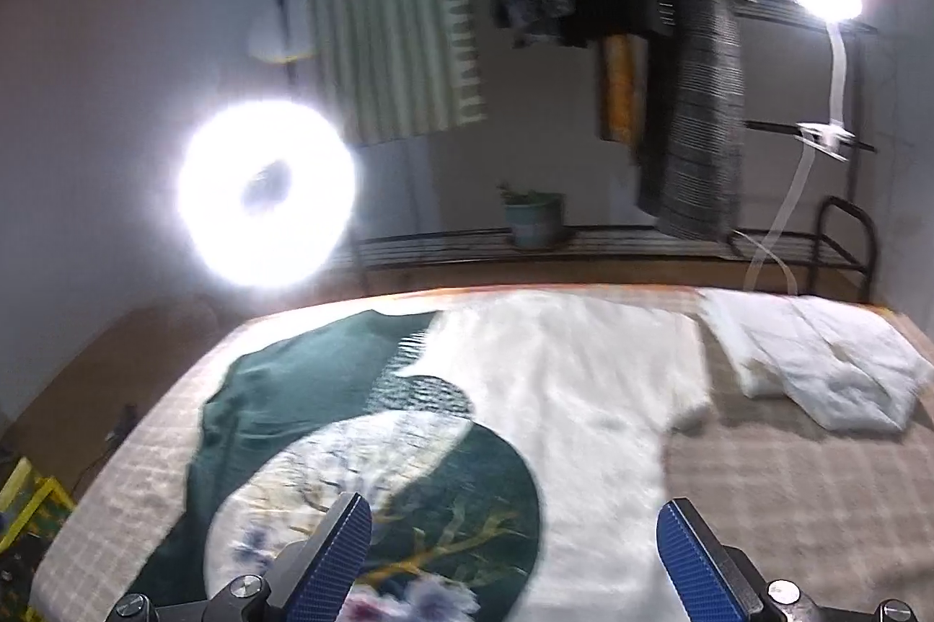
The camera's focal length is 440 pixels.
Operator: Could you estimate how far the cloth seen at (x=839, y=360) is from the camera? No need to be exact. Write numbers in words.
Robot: forty centimetres
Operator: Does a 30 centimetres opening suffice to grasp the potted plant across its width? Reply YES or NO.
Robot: YES
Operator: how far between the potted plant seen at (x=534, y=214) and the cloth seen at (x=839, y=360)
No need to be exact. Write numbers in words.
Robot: seventy-four centimetres
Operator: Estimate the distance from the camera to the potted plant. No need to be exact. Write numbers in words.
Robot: ninety-seven centimetres
